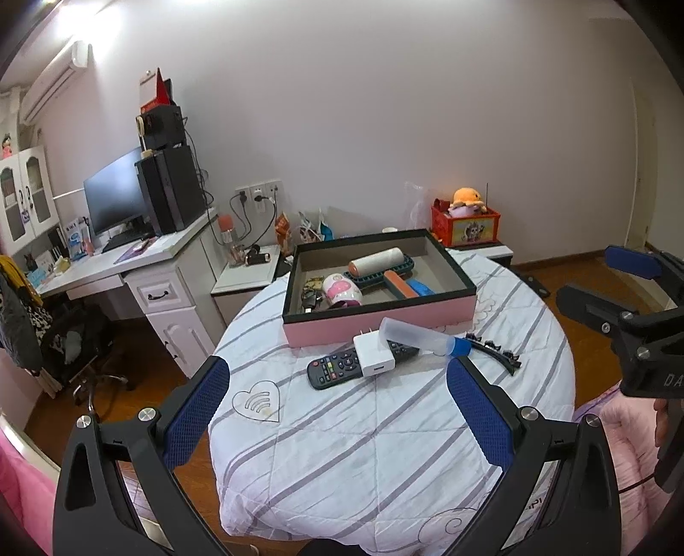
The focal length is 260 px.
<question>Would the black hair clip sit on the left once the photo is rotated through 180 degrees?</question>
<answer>yes</answer>
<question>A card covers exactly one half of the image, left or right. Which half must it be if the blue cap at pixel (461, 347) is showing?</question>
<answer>left</answer>
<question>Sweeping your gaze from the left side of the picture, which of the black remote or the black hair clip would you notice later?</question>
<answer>the black hair clip</answer>
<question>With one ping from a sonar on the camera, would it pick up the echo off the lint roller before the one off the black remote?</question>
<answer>no</answer>
